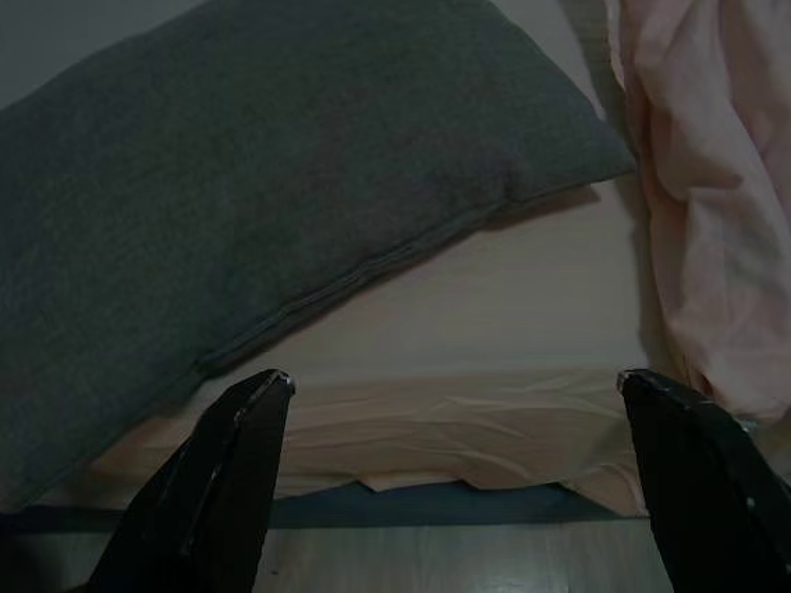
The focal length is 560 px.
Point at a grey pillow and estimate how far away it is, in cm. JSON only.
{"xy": [245, 206], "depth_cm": 31.0}
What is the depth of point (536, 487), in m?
0.57
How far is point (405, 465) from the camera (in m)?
0.48
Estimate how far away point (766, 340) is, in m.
0.30
